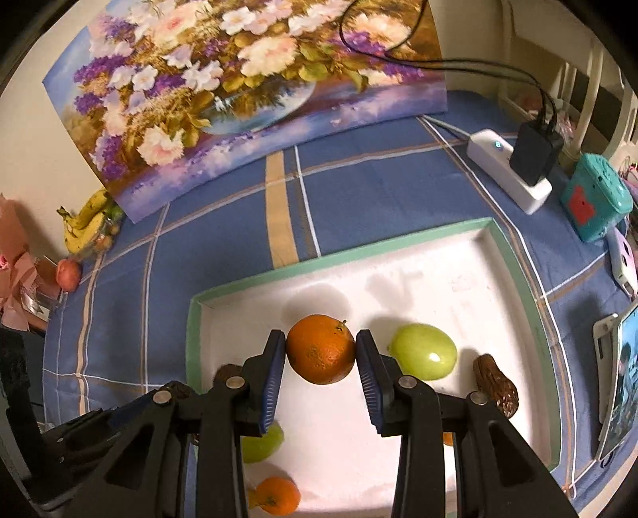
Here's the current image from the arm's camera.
The 3D distance between point 316,428 and point 308,443 comes to 1.5 centimeters.
A straight line from point 149,167 to point 436,330 would be 43.0 centimeters long.
The distance from the camera to point 169,297 is 25.8 centimeters.
